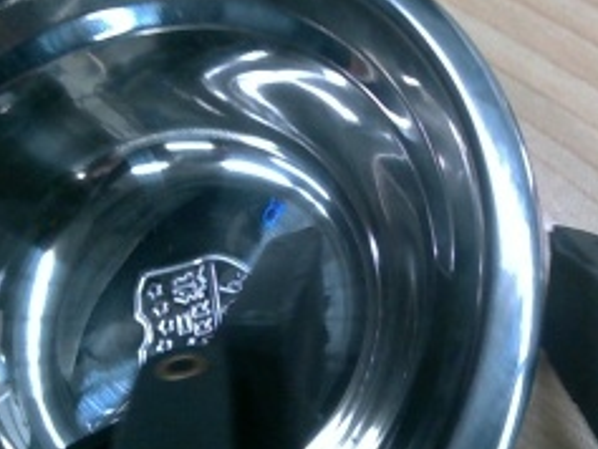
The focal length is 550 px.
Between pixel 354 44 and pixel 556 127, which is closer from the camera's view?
pixel 354 44

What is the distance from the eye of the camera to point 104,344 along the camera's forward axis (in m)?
0.113

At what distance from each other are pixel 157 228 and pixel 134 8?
0.043 meters

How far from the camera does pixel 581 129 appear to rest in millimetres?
121

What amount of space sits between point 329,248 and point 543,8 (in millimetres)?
90

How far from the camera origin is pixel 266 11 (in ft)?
0.312

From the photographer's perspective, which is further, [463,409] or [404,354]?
[404,354]

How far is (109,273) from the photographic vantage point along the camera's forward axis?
0.119 meters

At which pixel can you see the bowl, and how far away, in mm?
(142, 165), 122 mm

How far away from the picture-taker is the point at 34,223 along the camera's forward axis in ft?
0.394

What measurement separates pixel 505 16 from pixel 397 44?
0.064 meters

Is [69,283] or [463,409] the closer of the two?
[463,409]

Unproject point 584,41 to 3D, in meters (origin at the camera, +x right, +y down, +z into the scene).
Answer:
(0.072, -0.046, 0.130)

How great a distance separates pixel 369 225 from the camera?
0.328 ft

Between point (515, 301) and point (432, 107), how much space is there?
0.037 metres

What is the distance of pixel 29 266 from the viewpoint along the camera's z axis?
0.119 metres

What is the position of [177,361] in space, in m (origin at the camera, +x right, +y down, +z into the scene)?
(-0.014, 0.017, 0.070)

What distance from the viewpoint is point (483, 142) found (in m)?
0.078
